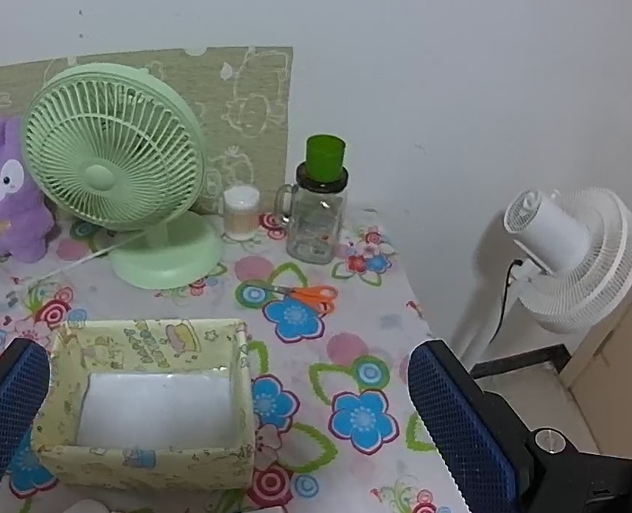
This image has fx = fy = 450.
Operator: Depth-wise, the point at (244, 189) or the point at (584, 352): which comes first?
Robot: the point at (244, 189)
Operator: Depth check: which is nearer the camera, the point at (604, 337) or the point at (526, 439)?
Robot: the point at (526, 439)
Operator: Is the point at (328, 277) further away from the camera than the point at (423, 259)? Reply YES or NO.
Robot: NO
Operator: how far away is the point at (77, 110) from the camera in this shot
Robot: ~0.388 m
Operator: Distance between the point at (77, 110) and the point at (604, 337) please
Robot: ~1.506 m
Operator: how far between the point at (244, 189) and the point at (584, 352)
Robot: ~1.285 m
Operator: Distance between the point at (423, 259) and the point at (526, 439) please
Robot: ~0.895 m
